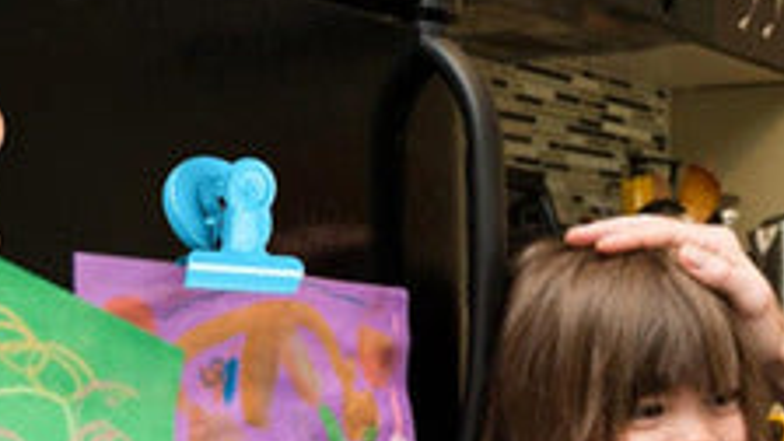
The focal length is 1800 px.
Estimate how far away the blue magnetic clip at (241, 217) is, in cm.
89.4
